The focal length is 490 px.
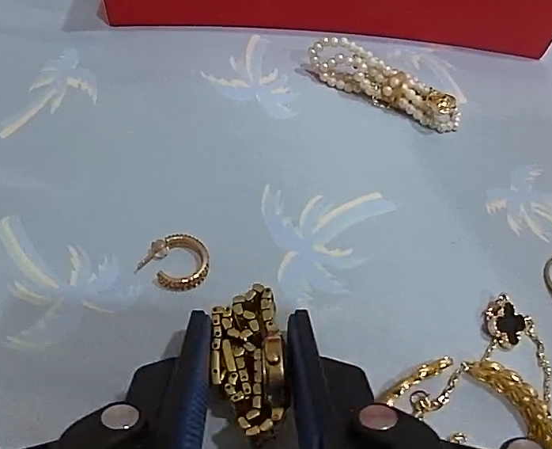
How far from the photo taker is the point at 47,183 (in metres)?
0.155

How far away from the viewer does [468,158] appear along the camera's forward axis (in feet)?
0.604

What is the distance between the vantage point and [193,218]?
15.4cm

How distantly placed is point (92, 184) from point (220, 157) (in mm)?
46

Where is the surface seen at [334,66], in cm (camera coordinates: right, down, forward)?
(2.5, -6.6, 19.6)

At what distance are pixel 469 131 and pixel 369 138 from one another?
1.89 inches

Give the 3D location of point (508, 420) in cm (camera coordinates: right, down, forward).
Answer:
(6.8, 5.7, 12.3)

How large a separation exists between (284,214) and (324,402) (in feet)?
0.275

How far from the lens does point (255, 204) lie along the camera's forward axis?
0.523ft

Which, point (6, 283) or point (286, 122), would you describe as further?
point (286, 122)

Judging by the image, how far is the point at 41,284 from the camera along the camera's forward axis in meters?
0.133

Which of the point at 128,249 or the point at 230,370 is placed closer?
the point at 230,370

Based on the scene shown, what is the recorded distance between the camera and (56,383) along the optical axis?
0.382ft

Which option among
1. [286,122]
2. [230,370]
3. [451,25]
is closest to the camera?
[230,370]

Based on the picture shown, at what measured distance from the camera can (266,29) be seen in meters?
0.222

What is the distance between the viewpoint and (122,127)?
0.174 m

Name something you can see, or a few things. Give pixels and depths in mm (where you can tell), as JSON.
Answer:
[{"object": "gold chain bracelet", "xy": [500, 387]}, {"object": "gold hoop earring", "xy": [179, 268]}, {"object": "gold watch", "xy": [251, 368], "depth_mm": 117}]

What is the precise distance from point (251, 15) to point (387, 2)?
0.064 m
